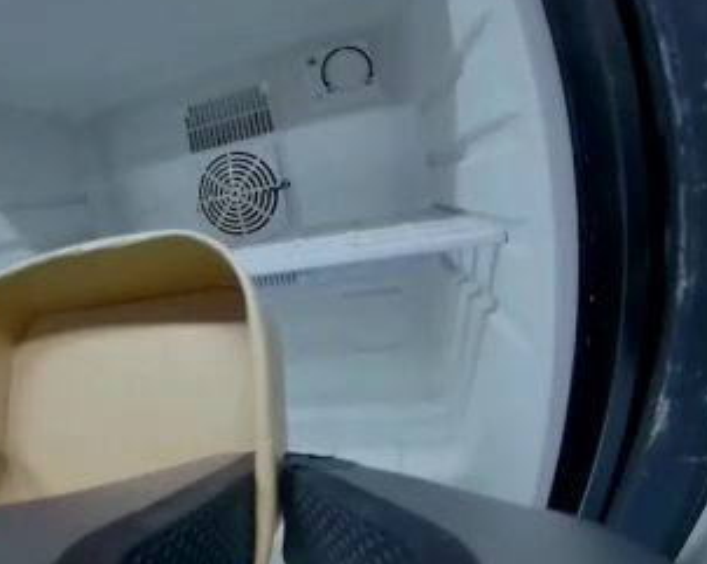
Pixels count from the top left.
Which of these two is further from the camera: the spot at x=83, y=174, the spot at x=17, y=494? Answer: the spot at x=83, y=174
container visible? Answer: yep
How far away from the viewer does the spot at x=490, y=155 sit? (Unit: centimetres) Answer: approximately 15.7 centimetres
